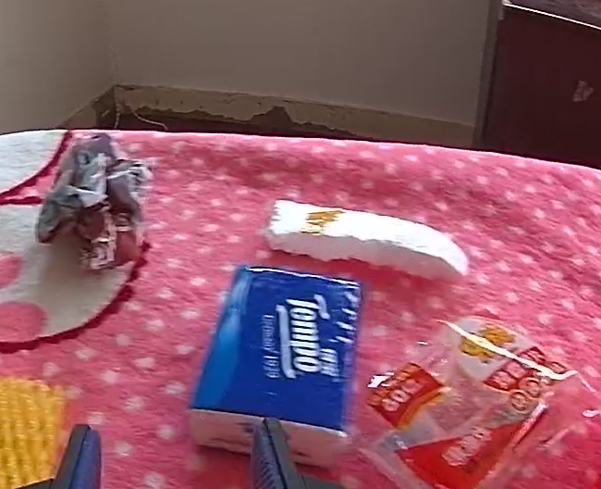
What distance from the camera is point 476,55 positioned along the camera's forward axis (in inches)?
47.73

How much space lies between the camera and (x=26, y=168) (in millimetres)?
323

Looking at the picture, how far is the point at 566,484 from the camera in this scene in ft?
0.61

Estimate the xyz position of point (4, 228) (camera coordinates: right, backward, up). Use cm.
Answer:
(-16.3, -28.6, 1.1)

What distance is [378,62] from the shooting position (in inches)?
51.05

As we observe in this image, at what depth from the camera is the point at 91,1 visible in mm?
1317

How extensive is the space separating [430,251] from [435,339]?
6.1 centimetres

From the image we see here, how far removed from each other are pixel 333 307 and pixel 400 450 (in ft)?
0.20

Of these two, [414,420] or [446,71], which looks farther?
[446,71]

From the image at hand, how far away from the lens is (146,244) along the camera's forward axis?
11.16 inches

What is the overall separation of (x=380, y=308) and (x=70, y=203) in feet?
0.48

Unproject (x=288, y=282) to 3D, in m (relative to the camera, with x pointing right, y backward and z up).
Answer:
(-0.004, -0.224, -0.015)

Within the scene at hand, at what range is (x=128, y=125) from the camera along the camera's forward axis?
57.45 inches

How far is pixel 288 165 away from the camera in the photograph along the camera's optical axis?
12.72 inches

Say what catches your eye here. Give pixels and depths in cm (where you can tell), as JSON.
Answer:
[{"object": "blue tissue pack", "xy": [279, 362], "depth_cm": 19.3}, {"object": "crumpled wrapper ball", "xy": [94, 209], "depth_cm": 25.1}, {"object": "clear red-printed bag", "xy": [469, 413]}]

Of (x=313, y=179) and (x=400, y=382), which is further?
(x=313, y=179)

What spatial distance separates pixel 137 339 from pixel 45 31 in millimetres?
1213

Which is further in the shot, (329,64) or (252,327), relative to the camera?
(329,64)
